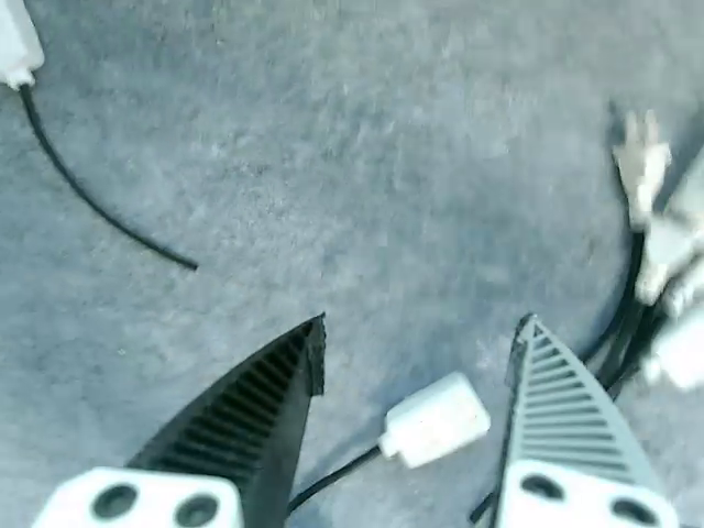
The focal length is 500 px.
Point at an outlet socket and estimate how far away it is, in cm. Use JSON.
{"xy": [435, 418], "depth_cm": 25.0}
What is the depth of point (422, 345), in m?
0.267
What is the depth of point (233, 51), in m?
0.277
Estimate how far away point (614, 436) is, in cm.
8.6
